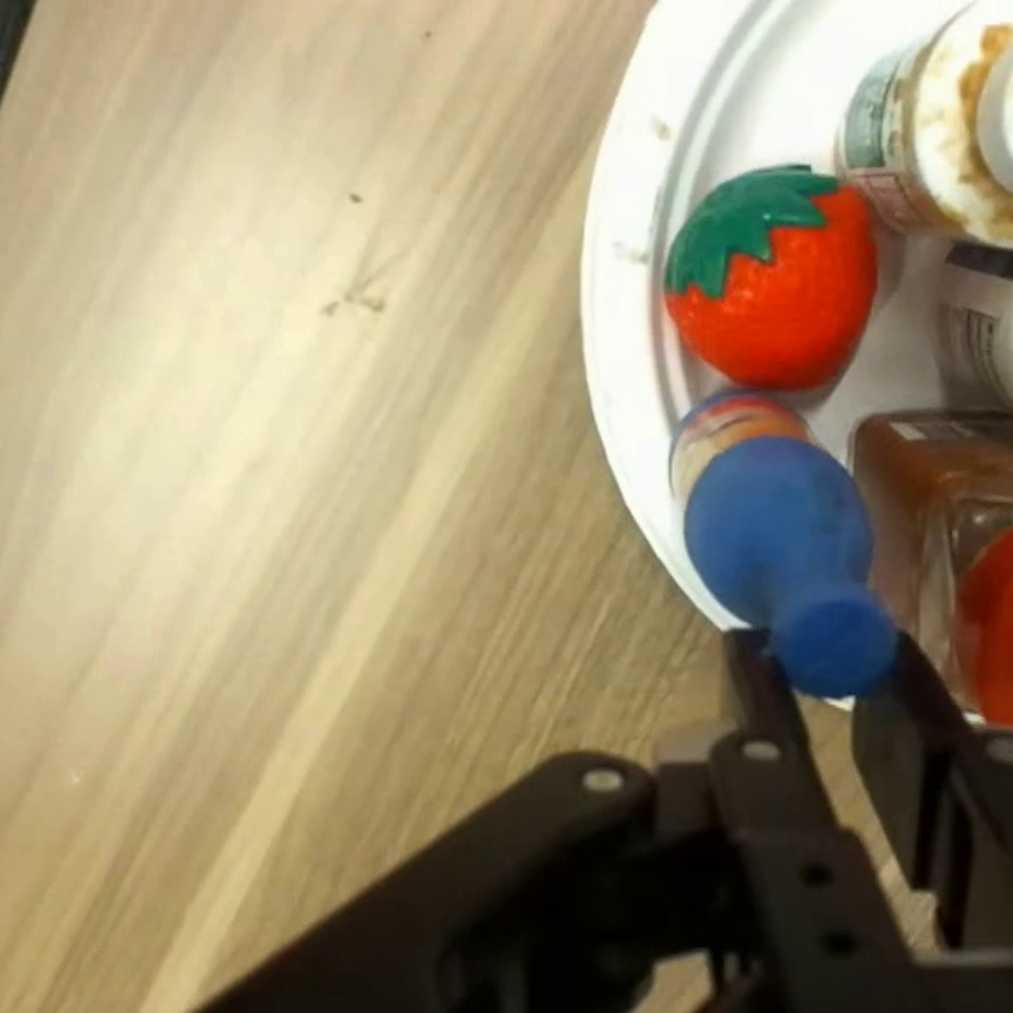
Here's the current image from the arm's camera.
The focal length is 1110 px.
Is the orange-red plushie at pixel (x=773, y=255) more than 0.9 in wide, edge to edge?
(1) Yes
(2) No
(1)

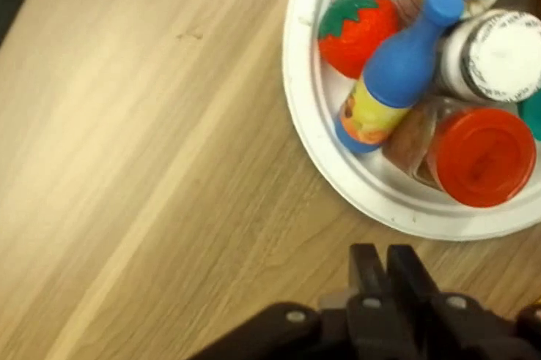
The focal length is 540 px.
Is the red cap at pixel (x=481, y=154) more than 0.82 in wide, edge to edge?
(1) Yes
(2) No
(1)

